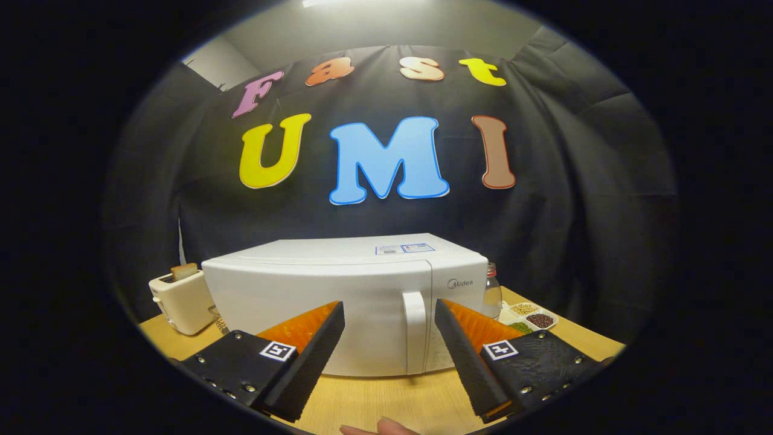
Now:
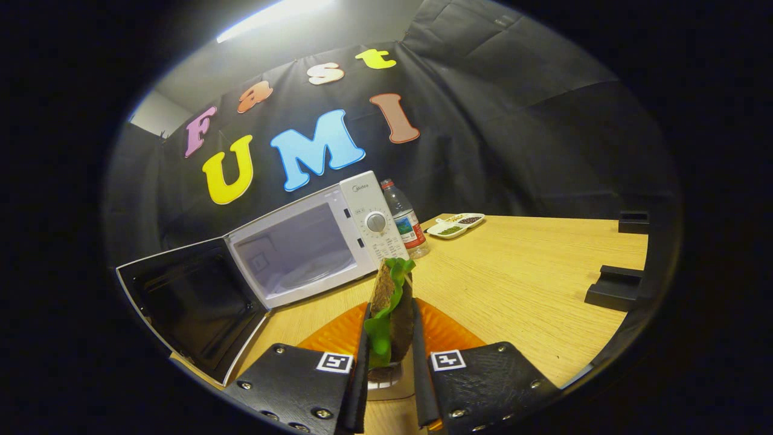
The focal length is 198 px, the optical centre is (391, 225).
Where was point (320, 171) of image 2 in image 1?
[383, 193]
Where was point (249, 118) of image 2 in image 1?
[315, 94]
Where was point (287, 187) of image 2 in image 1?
[334, 198]
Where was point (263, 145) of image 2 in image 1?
[320, 132]
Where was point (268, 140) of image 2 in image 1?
[329, 128]
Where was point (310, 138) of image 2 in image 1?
[384, 143]
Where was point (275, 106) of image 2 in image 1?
[351, 90]
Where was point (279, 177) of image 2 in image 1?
[328, 180]
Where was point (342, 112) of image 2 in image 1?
[434, 123]
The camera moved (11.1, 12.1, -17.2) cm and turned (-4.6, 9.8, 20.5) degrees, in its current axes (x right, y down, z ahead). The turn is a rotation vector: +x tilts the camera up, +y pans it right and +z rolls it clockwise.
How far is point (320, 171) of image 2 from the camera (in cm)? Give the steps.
Same point in image 1: (383, 193)
Lens distortion: too large to triangulate
Depth by eye: about 69.1 cm
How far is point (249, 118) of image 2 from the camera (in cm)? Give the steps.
Same point in image 1: (315, 94)
Lens distortion: too large to triangulate
Depth by eye: about 60.8 cm
